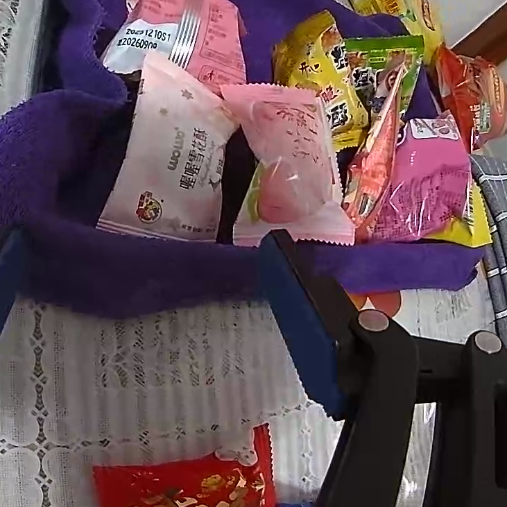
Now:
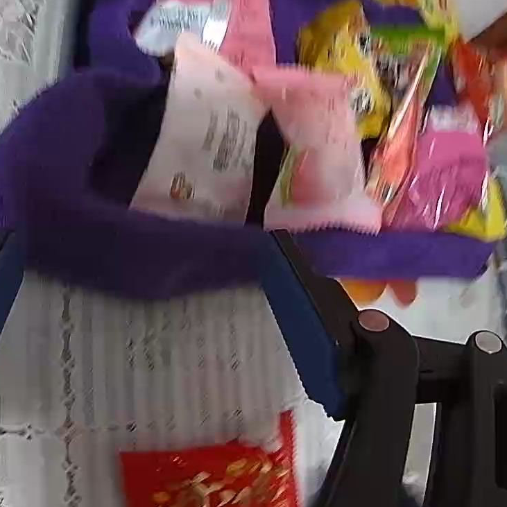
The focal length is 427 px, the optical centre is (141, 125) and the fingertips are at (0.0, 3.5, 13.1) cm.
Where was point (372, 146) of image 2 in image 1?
[349, 159]
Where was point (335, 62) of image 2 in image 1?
[309, 75]
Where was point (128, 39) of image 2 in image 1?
[94, 60]
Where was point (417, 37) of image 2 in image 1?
[396, 48]
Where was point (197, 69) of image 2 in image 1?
[163, 88]
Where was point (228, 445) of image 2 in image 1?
[204, 460]
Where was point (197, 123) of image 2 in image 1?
[163, 141]
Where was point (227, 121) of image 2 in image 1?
[193, 138]
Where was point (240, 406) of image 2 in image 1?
[215, 421]
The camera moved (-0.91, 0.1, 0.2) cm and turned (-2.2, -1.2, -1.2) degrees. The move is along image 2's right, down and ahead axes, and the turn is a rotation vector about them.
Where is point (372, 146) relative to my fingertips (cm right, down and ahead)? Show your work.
Match in image 1: (349, 159)
Lens distortion: too large to triangulate
Depth ≈ 22.9 cm
Right of the camera ≈ 13.8 cm
Down from the camera ≈ 1.3 cm
Offset = (right, down, depth) - fingertips = (13.8, 1.3, 22.9) - (0.0, 3.5, 13.1) = (13.8, -2.2, 9.8) cm
If I closed now, would that point be between the fingertips? no
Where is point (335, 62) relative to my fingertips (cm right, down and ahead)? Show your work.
Match in image 1: (309, 75)
Lens distortion: too large to triangulate
Depth ≈ 21.4 cm
Right of the camera ≈ 10.6 cm
Down from the camera ≈ -3.5 cm
Offset = (right, down, depth) - fingertips = (10.6, -3.5, 21.4) - (0.0, 3.5, 13.1) = (10.6, -7.0, 8.3) cm
If I closed now, would that point be between the fingertips? no
